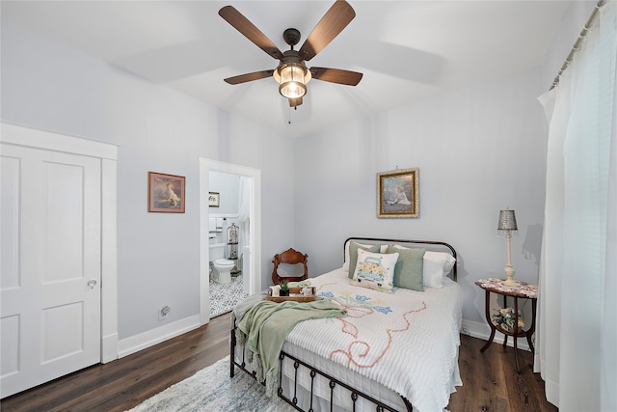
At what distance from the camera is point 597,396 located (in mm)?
1234

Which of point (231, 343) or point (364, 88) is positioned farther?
point (364, 88)

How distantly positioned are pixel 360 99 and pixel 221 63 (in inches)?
68.3

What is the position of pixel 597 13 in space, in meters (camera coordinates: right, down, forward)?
(1.46, -0.97, 1.28)

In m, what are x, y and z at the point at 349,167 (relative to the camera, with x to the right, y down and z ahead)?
(0.65, -0.61, 4.01)

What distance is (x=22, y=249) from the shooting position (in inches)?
81.4

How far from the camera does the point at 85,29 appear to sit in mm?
2084

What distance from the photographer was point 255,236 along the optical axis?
4062 mm

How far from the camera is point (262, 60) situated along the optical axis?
2.46 metres

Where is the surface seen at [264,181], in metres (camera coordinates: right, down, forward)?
(-0.73, -0.40, 4.22)

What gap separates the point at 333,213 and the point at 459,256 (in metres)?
1.89

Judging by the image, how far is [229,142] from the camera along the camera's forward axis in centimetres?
370

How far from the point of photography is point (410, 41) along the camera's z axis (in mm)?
2209

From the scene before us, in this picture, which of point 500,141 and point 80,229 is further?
point 500,141

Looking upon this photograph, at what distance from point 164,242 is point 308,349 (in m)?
2.19

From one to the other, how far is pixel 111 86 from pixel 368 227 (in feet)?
11.5

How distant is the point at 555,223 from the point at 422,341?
126cm

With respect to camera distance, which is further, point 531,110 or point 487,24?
point 531,110

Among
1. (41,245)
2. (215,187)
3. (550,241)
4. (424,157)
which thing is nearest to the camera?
(550,241)

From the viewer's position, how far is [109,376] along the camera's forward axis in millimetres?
2262

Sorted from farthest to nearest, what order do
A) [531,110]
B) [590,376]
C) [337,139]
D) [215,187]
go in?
1. [215,187]
2. [337,139]
3. [531,110]
4. [590,376]

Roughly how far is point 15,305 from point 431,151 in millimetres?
4381

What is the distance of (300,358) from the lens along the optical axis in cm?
172
